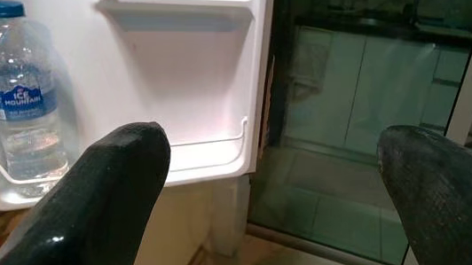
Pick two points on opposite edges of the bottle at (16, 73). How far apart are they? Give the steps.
Physical size ≈ 17.9 cm
Opposite edges: (5, 1), (33, 178)
Size in pixels = sqrt((33 - 5)^2 + (178 - 1)^2) = 179 px
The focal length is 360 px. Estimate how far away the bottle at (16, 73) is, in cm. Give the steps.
Depth = focal length * physical size / size in pixels = 360 * 17.9 / 179 = 36.0 cm
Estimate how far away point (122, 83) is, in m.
0.43
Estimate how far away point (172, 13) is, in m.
0.41
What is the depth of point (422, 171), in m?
0.08
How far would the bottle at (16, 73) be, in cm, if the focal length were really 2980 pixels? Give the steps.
Depth = focal length * physical size / size in pixels = 2980 * 17.9 / 179 = 298.0 cm
